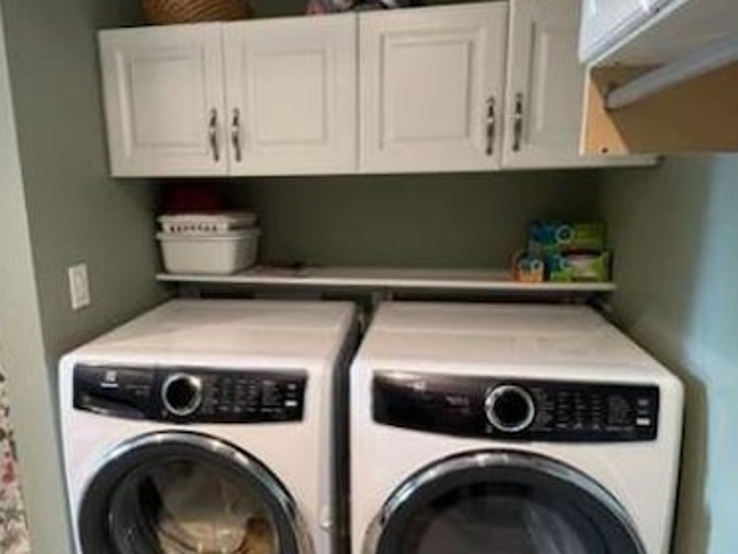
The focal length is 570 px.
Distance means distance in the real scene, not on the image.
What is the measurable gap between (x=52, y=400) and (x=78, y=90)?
0.87 m

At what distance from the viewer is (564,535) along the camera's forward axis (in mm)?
1385

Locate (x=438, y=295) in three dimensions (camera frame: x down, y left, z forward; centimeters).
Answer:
(7, -24, 216)

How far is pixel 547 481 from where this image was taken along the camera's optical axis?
1.24 meters

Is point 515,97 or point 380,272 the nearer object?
point 515,97

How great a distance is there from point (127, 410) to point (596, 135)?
3.91 feet

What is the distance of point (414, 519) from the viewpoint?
1304 millimetres

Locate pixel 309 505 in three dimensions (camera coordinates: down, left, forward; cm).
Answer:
(54, 15, 132)

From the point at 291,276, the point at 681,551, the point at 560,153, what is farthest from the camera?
the point at 291,276

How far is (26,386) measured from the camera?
140 cm

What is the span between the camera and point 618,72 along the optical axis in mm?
1166

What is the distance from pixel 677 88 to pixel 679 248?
0.44 meters

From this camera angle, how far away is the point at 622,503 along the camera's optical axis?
1.26 meters

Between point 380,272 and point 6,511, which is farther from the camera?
point 380,272

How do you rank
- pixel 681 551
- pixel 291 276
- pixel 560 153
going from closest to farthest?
pixel 681 551 < pixel 560 153 < pixel 291 276

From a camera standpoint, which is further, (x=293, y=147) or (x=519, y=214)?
(x=519, y=214)

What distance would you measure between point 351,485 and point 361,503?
5 cm

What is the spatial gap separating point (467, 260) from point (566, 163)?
0.62 metres

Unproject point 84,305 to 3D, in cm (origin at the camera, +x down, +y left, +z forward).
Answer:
(8, 82, 153)

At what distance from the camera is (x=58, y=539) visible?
148 cm

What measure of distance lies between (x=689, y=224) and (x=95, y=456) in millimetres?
1502

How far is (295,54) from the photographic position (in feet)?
5.41

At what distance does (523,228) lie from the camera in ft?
7.04
